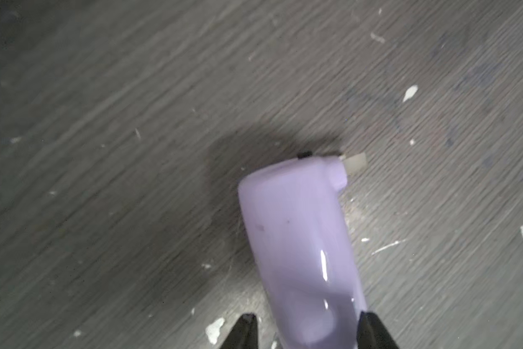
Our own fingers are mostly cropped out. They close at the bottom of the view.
How far do the arm's fingertips sit from the purple flashlight at <298, 234>? Answer in a sentence. The gap between the jaw tips and the purple flashlight at <298, 234> is about 33 mm.
